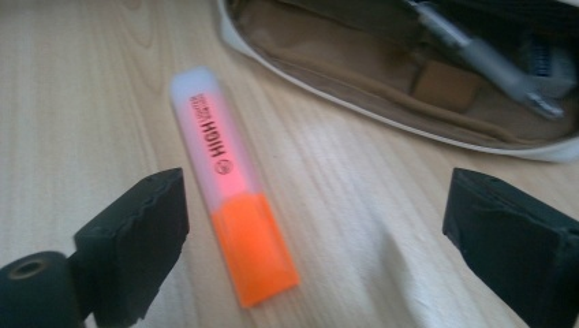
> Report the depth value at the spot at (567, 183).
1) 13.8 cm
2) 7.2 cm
1) 13.8 cm
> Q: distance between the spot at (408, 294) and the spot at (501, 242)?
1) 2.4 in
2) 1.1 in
1) 2.4 in
